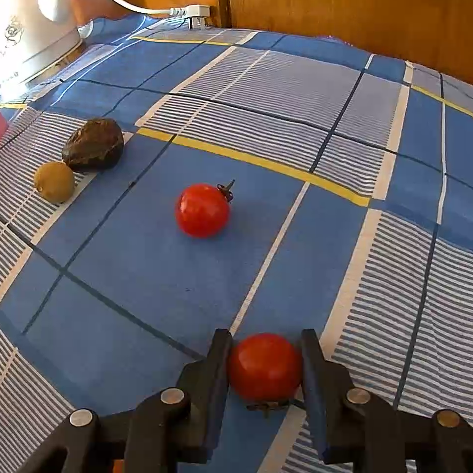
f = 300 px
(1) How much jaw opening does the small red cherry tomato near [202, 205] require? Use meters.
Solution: around 0.025 meters
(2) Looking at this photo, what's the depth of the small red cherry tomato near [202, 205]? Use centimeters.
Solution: around 13.4 centimeters
